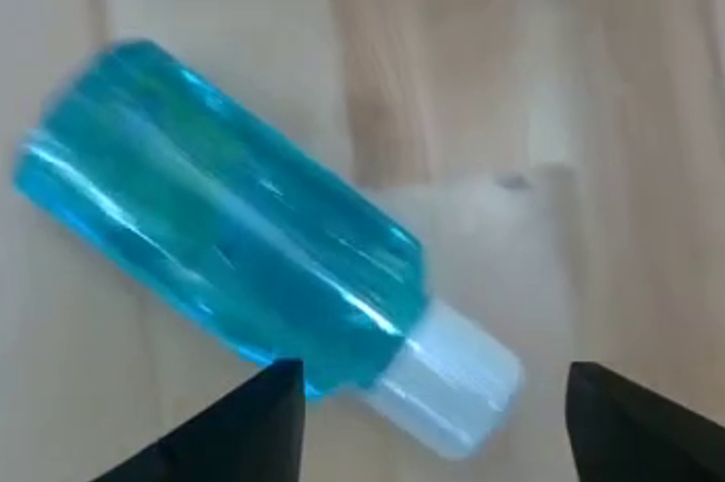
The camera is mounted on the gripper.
[INFO] viewer distance to the white cap seen at x=445, y=381: 11.8cm.
